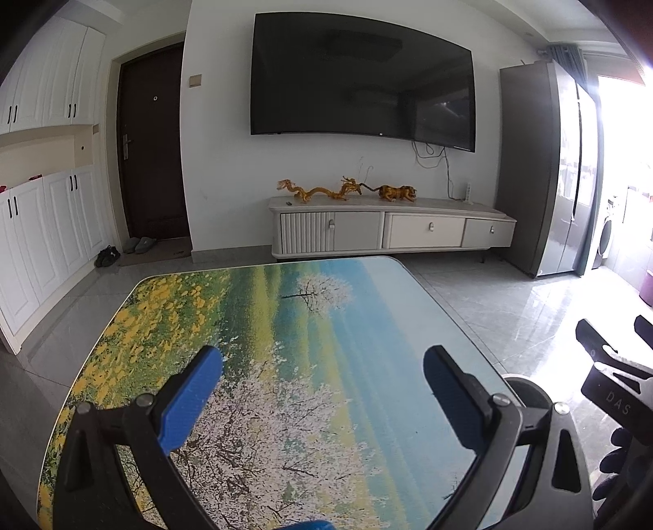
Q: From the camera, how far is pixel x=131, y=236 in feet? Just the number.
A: 6.6
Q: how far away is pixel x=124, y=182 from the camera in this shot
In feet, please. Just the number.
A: 5.8
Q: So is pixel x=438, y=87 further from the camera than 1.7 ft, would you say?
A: Yes
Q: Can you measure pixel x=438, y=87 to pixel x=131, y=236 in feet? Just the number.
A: 9.9
